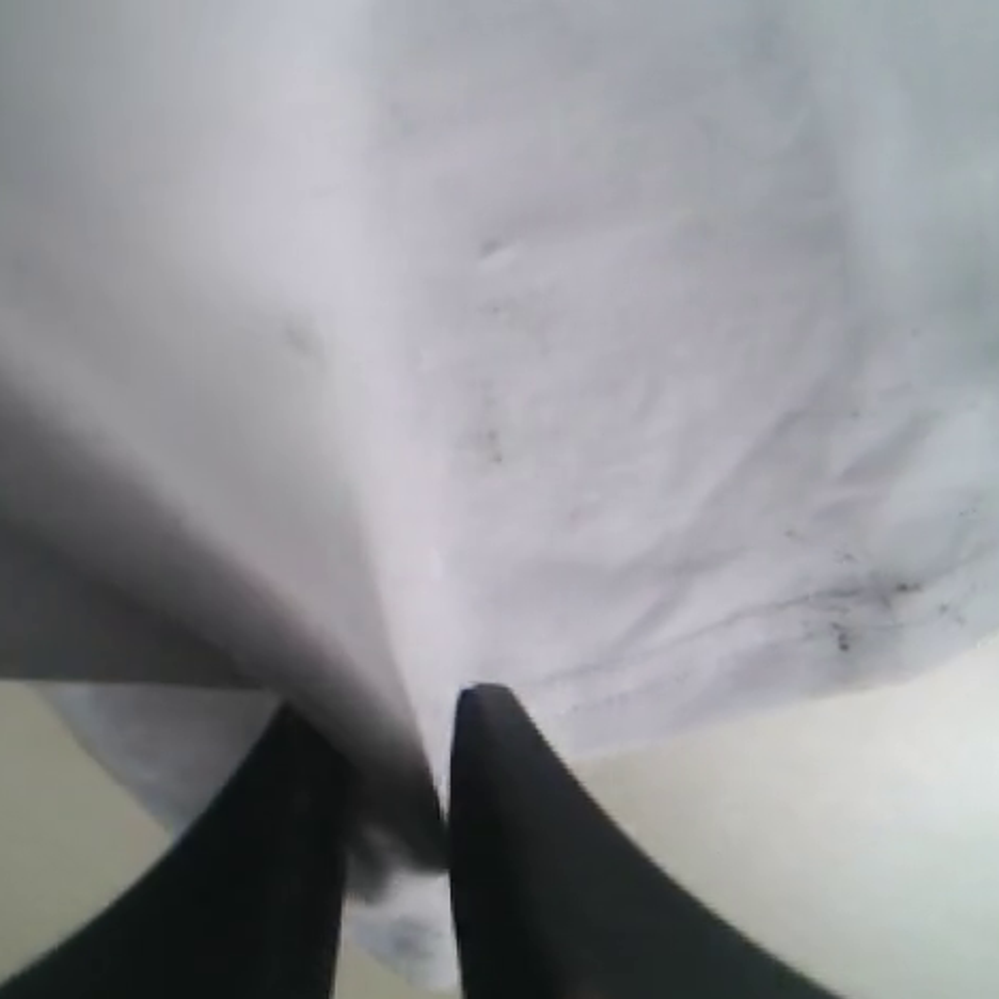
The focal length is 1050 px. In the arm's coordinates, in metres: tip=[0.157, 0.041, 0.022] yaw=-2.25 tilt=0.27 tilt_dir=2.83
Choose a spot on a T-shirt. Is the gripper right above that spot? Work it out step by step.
T-shirt: pixel (613, 344)
Going straight down, the gripper lands at: (373, 606)
Error right in the picture: about 0.029 m
Error up in the picture: about 0.035 m
Picture right, in the arm's axes = (cos(yaw), sin(yaw)) = (cos(-2.25), sin(-2.25)) = (-0.628, -0.778)
Picture up, in the arm's axes = (-sin(yaw), cos(yaw)) = (0.778, -0.628)
Move = error right * picture right + error up * picture up = 0.029 * (-0.628, -0.778) + 0.035 * (0.778, -0.628) = (0.009, -0.045) m
Goal = tip + move = (0.157, 0.041) + (0.009, -0.045) = (0.166, -0.004) m
Distance to move = sqrt(0.009^2 + (-0.045)^2) = 0.046 m
Lined up (within 0.02 m)? 0.046 >= 0.02, so no
